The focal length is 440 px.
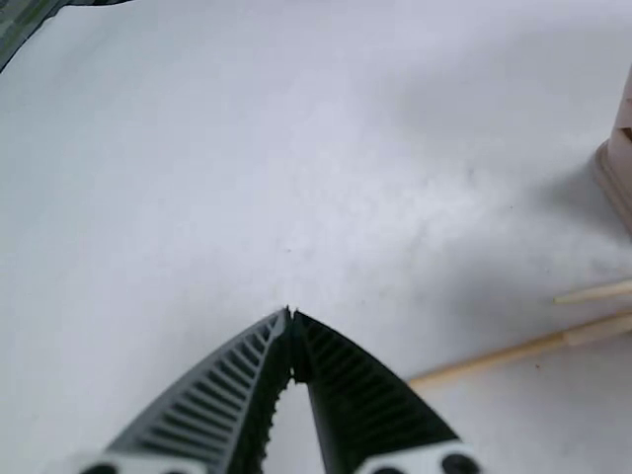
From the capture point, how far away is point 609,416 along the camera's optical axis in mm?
154

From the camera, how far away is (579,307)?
0.176 m

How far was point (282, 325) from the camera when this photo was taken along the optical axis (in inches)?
4.85

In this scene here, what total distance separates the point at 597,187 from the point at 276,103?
0.641ft

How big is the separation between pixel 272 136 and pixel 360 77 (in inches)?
2.74

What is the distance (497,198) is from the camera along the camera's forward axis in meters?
0.212

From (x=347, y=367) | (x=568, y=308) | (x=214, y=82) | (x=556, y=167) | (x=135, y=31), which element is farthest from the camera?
(x=135, y=31)

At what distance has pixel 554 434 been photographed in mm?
156

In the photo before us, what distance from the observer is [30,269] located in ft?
0.936

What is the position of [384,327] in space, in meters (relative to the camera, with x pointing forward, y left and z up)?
(0.195, -0.030, -0.039)

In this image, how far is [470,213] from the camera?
0.212 meters

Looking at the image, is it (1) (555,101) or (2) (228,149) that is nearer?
(1) (555,101)

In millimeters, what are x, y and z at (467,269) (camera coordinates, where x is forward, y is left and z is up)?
(198, -67, -14)

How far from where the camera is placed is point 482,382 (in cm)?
17.2

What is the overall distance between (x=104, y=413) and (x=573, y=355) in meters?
0.206

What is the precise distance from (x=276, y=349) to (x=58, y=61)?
448 millimetres

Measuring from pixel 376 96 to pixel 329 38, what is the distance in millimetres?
79

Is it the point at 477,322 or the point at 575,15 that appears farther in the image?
the point at 575,15

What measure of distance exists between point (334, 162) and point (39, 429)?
0.205 meters

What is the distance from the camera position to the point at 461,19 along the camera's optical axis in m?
0.291

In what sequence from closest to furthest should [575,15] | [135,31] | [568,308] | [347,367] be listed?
[347,367] → [568,308] → [575,15] → [135,31]

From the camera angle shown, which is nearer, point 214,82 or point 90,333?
point 90,333

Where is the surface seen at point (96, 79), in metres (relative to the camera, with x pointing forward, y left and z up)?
(0.391, 0.192, 0.138)
